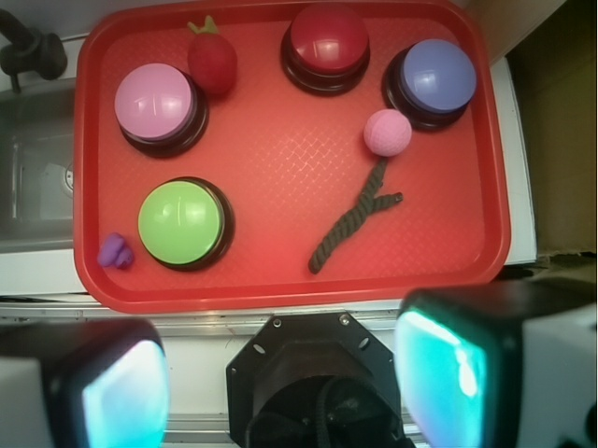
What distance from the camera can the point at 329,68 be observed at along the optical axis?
280 mm

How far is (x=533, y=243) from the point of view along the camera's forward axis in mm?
296

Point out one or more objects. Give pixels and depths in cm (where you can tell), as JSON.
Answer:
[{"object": "green button", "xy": [180, 222], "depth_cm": 25.8}, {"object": "tray", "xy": [280, 159], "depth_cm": 29.6}, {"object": "rope", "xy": [351, 224]}]

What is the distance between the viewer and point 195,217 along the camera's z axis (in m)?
0.259

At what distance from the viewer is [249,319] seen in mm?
286

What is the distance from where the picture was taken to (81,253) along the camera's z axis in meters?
0.276

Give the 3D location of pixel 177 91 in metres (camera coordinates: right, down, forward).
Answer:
(-0.096, -0.122, 0.270)

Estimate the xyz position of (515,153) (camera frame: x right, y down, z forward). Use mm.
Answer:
(238, -77, 301)

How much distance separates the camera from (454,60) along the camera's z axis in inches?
10.80

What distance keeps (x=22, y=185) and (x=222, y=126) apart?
21.6 cm

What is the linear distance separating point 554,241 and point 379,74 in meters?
0.241

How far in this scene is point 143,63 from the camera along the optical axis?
0.988 ft

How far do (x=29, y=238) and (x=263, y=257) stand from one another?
0.781 feet

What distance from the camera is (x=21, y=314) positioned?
288 millimetres
